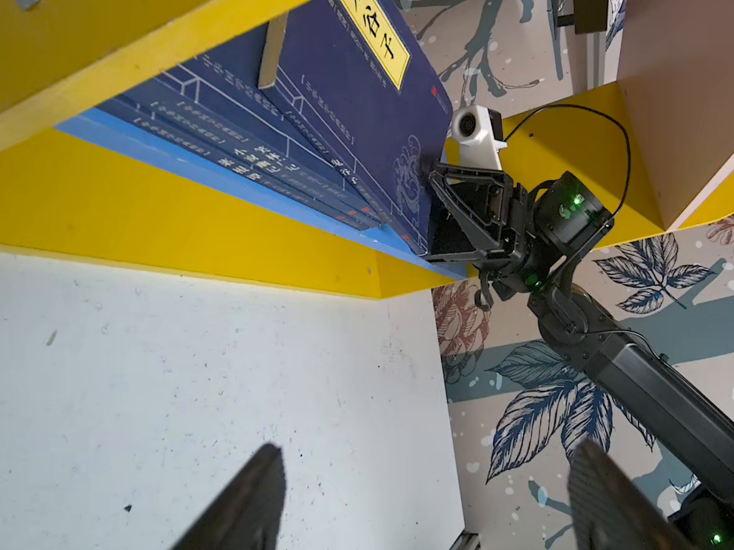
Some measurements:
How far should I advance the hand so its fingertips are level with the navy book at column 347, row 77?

0.185m

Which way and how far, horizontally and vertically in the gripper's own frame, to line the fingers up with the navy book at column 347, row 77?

Left: 0.041m, up: 0.048m

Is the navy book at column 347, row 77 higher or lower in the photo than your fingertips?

Higher

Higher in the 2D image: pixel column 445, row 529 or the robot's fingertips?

The robot's fingertips

